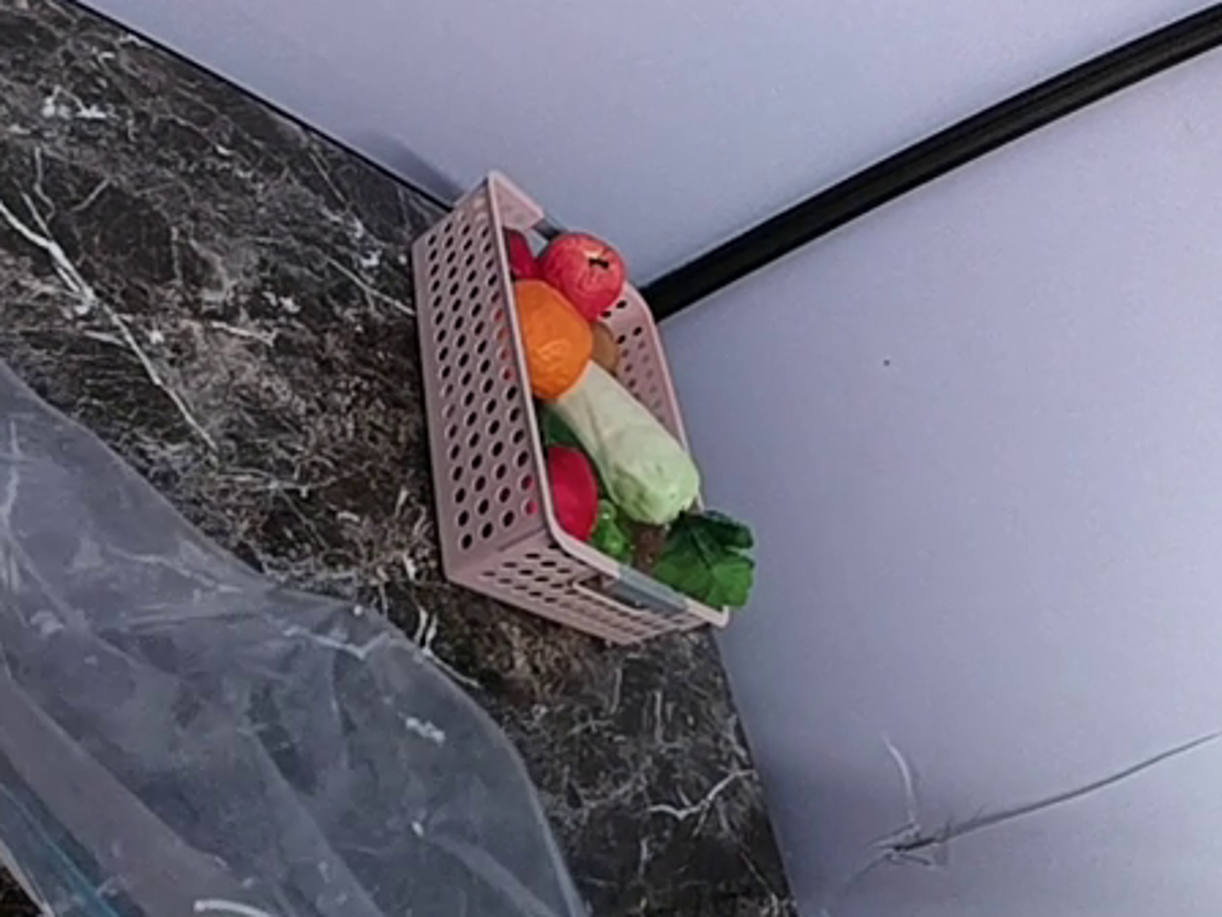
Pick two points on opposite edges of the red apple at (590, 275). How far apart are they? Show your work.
Actual size ≈ 6.2 cm
Opposite edges: (552, 240), (616, 299)
Size in the image = √((616 - 552)² + (299 - 240)²) = 87 px
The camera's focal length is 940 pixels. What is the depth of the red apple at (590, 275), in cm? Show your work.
Depth = focal length · actual size / size in the image = 940 · 6.2 / 87 = 67.0 cm
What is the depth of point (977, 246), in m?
0.809
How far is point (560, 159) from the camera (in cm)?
73.2
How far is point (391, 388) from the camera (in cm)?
55.3
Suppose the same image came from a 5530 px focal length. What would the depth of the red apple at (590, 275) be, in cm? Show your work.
Depth = focal length · actual size / size in the image = 5530 · 6.2 / 87 = 394.1 cm
